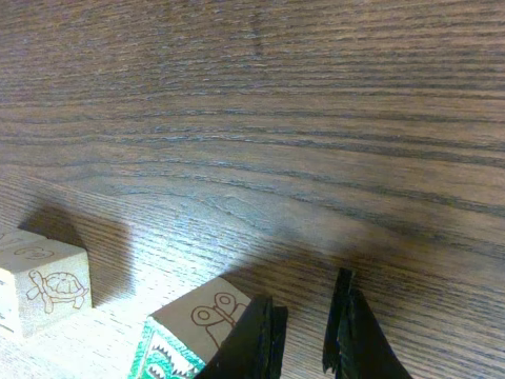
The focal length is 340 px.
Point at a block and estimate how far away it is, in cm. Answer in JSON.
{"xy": [33, 279], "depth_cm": 13.2}
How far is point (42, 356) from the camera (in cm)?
18.5
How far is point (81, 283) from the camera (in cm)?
15.0
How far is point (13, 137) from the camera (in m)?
0.166
